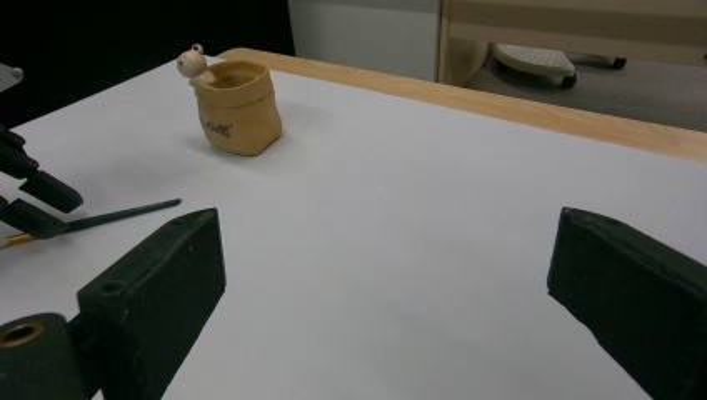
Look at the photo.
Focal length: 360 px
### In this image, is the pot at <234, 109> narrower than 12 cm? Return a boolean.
True

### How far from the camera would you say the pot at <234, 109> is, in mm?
Roughly 342 mm.

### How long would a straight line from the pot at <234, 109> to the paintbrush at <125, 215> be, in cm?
Roughly 13.7 cm.

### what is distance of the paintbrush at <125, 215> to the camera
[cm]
Roughly 32.1 cm.

